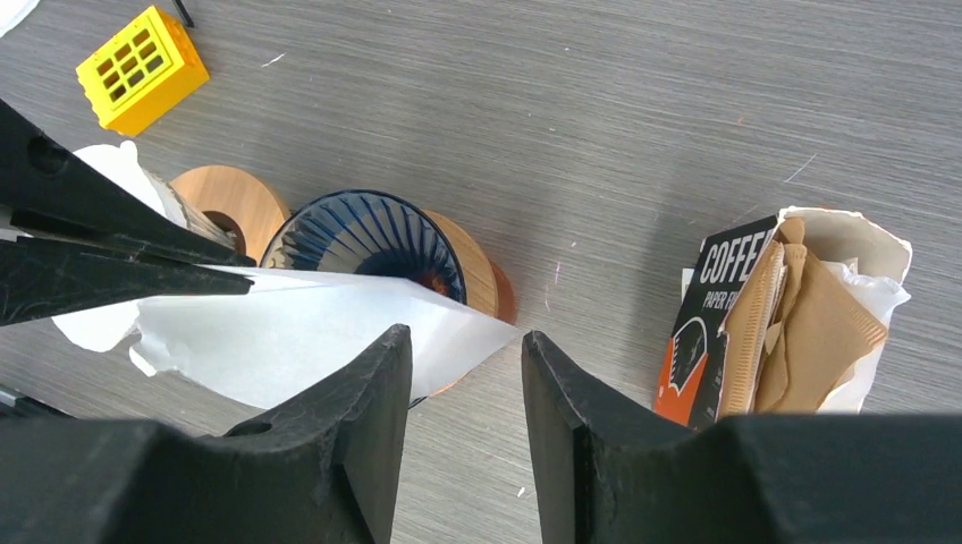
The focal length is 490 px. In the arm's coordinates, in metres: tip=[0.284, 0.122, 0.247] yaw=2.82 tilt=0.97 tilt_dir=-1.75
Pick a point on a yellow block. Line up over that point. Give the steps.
Yellow block: pixel (145, 70)
Where the gripper would land: (532, 325)
Error right in the image ≈ -0.327 m
Error up in the image ≈ 0.219 m
Image right, in the arm's axes = (cos(yaw), sin(yaw)) = (cos(2.82), sin(2.82)) = (-0.949, 0.316)
Image up, in the arm's axes = (-sin(yaw), cos(yaw)) = (-0.316, -0.949)
Move = error right · image right + error up · image up = -0.327 · (-0.949, 0.316) + 0.219 · (-0.316, -0.949) = (0.241, -0.311) m
Goal = tip + move = (0.284, 0.122) + (0.241, -0.311) = (0.525, -0.189) m
Distance to move = √(0.241² + (-0.311)²) = 0.393 m
Lined up before moving (within 0.02 m)? 0.393 ≥ 0.02, so no
